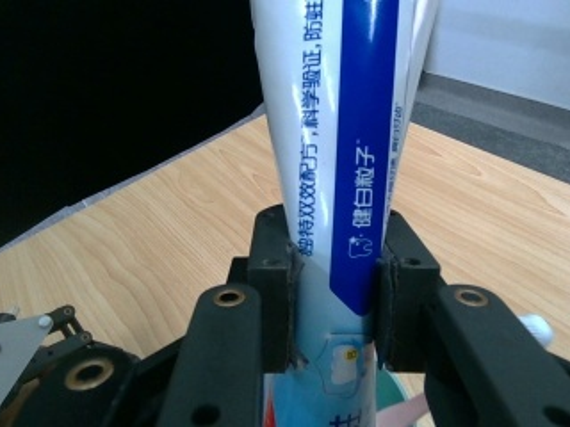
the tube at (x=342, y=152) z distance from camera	7.1 cm.
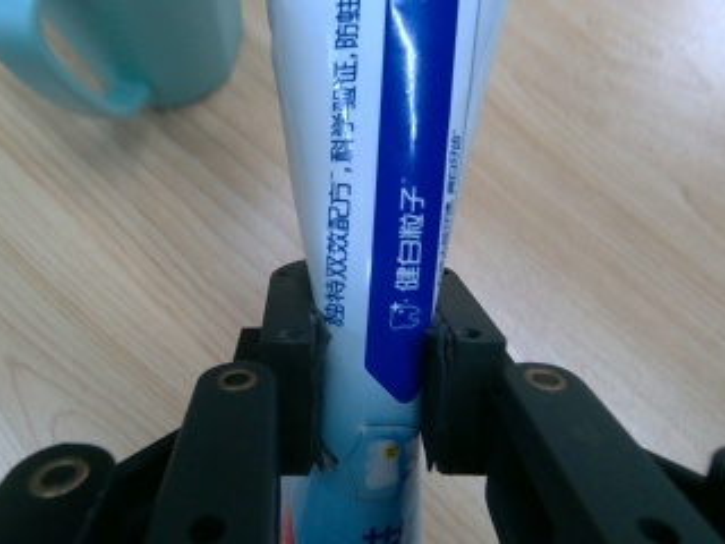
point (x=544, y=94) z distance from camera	22.5 cm.
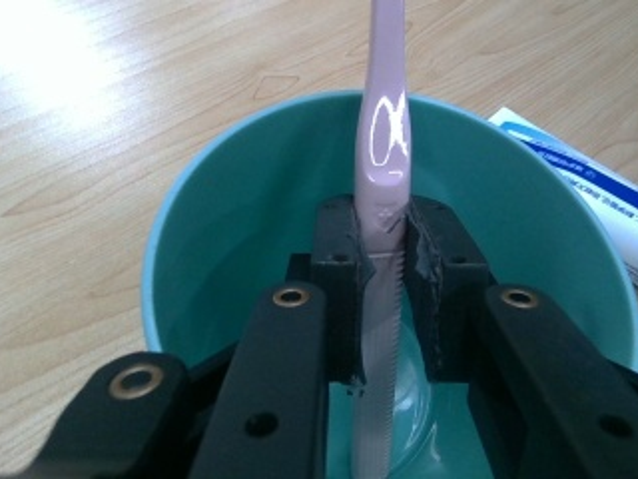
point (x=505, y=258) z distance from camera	11.0 cm.
